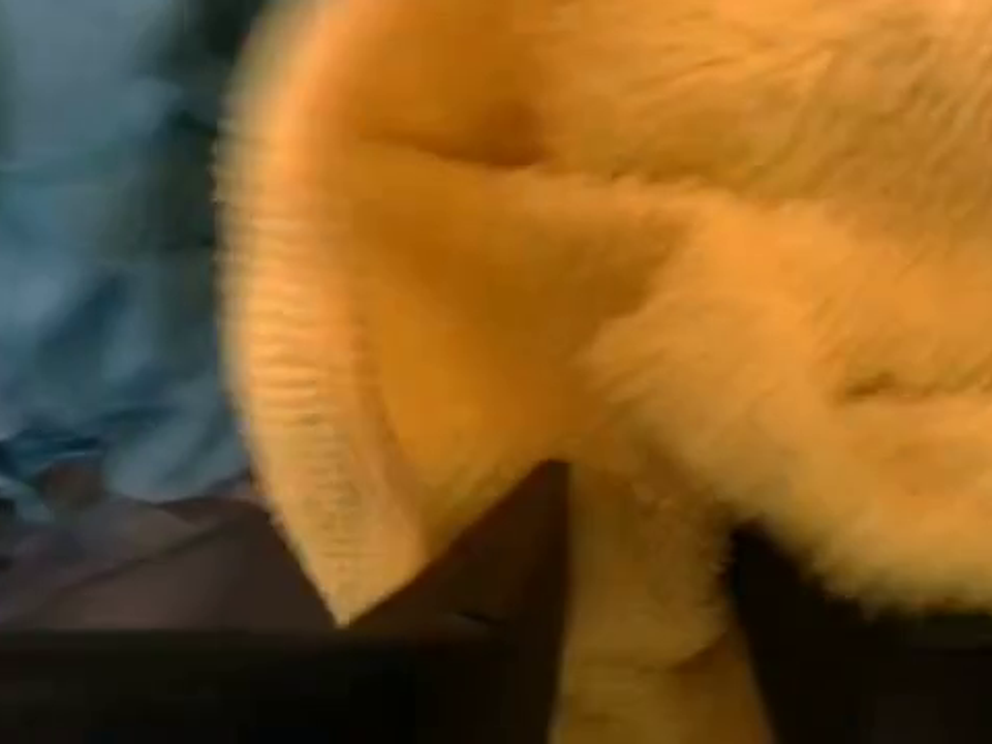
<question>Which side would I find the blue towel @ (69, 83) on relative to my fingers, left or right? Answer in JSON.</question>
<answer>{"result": "left"}</answer>
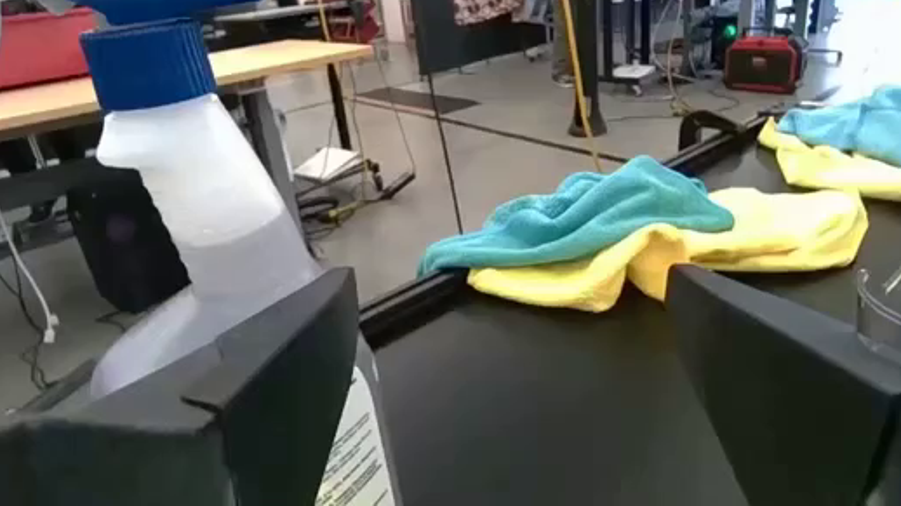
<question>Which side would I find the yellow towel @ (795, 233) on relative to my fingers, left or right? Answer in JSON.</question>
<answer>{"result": "right"}</answer>
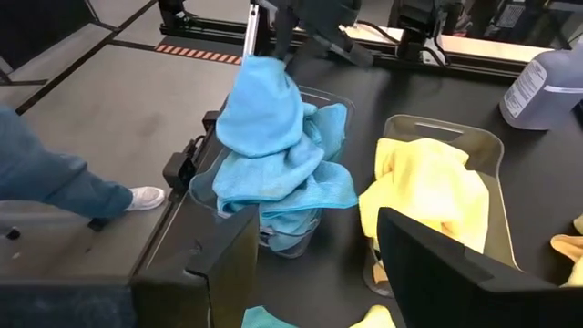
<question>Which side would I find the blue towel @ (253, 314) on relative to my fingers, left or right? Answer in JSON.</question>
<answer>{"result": "left"}</answer>
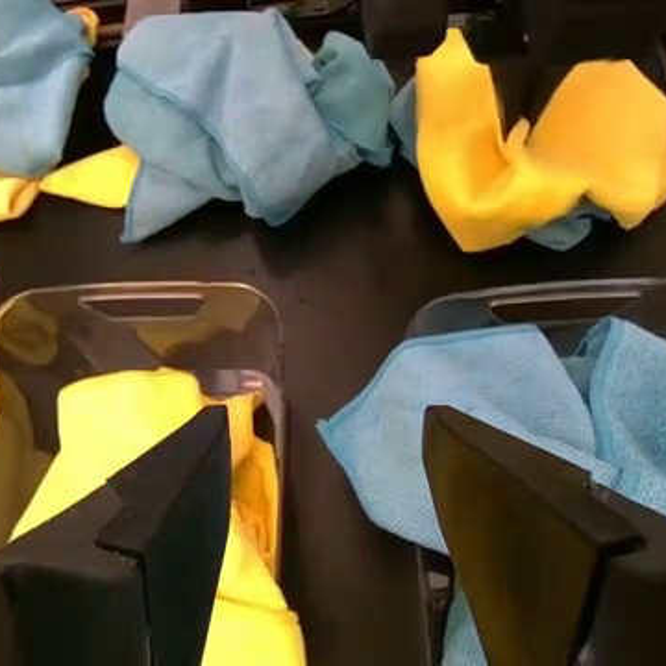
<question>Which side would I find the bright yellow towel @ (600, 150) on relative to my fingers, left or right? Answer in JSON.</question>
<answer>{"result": "right"}</answer>
